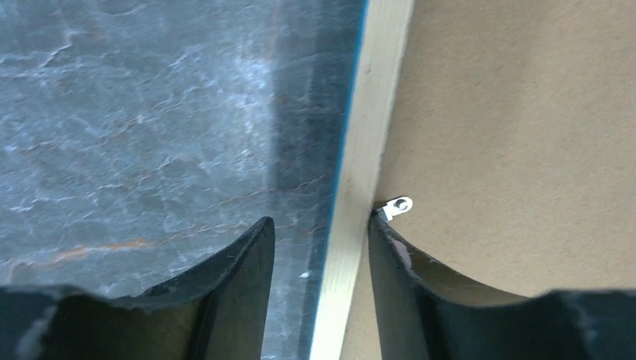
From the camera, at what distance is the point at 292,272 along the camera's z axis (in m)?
0.175

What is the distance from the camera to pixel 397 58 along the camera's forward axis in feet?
0.424

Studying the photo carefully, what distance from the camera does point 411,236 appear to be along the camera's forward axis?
164mm

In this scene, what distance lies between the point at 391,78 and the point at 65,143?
0.143 m

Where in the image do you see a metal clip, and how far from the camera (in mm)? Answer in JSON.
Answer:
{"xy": [398, 205], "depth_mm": 157}

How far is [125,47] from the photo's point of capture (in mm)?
134

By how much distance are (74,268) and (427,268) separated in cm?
18.1

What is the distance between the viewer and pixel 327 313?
18.1 centimetres

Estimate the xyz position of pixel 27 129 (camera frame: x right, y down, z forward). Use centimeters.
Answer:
(-12.6, -2.2, 14.8)

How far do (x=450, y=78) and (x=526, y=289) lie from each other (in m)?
0.121

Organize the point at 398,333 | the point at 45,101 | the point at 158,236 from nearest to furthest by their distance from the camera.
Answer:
the point at 398,333 → the point at 45,101 → the point at 158,236

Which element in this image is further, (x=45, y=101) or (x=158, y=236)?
(x=158, y=236)

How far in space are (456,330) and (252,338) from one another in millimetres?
69

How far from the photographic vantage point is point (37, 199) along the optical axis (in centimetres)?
16.2

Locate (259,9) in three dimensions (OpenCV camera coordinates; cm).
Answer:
(-2.2, -6.4, 12.8)

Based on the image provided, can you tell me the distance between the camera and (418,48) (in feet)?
0.427

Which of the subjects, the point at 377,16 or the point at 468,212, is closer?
the point at 377,16

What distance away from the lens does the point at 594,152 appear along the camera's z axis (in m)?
0.145
